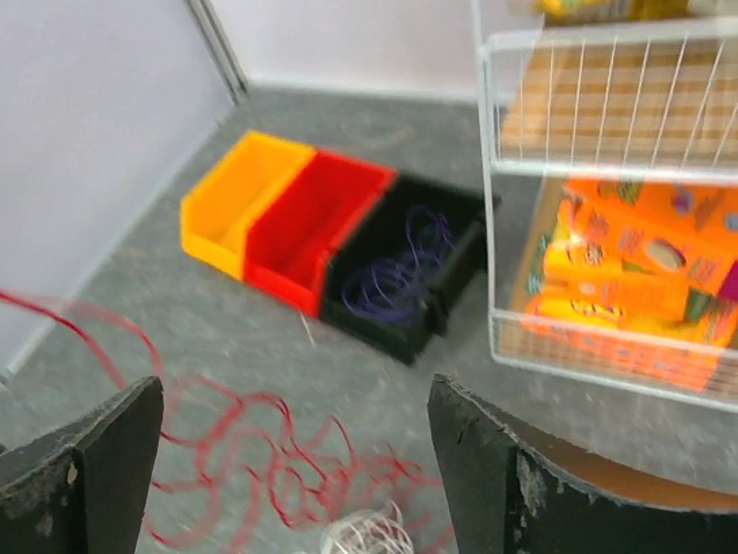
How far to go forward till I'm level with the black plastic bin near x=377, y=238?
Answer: 14.0 in
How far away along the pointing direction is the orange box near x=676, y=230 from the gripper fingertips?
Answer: 7.6 in
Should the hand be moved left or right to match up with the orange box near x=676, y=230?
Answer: right
